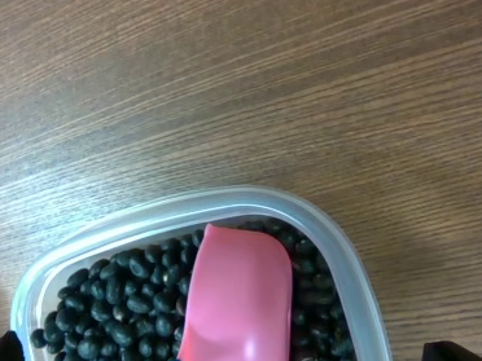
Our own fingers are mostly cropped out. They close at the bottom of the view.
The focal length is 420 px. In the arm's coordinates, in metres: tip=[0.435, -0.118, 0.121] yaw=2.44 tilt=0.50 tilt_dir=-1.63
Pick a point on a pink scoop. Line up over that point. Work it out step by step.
Pink scoop: pixel (236, 331)
Going straight down, the gripper lands at: (290, 286)
Gap right in the image ≈ -0.016 m
Gap up in the image ≈ -0.015 m
Image right, in the arm's axes = (cos(yaw), sin(yaw)) = (cos(2.44), sin(2.44)) = (-0.764, 0.645)
Image up, in the arm's axes = (-sin(yaw), cos(yaw)) = (-0.645, -0.764)
Move = gap right × image right + gap up × image up = -0.016 × (-0.764, 0.645) + (-0.015) × (-0.645, -0.764) = (0.022, 0.001) m
New position = tip + move = (0.435, -0.118) + (0.022, 0.001) = (0.457, -0.117) m
Distance to move = √(0.022² + 0.001²) = 0.022 m
Lined up already (within 0.02 m)? 0.022 ≥ 0.02, so no
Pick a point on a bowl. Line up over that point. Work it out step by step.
Bowl: pixel (167, 218)
Going straight down, the gripper lands at: (290, 286)
Gap right in the image ≈ -0.049 m
Gap up in the image ≈ 0.027 m
Image right, in the arm's axes = (cos(yaw), sin(yaw)) = (cos(2.44), sin(2.44)) = (-0.764, 0.645)
Image up, in the arm's axes = (-sin(yaw), cos(yaw)) = (-0.645, -0.764)
Move = gap right × image right + gap up × image up = -0.049 × (-0.764, 0.645) + 0.027 × (-0.645, -0.764) = (0.020, -0.052) m
New position = tip + move = (0.435, -0.118) + (0.020, -0.052) = (0.455, -0.170) m
Distance to move = √(0.020² + (-0.052)²) = 0.056 m
Lined up already (within 0.02 m)? 0.056 ≥ 0.02, so no
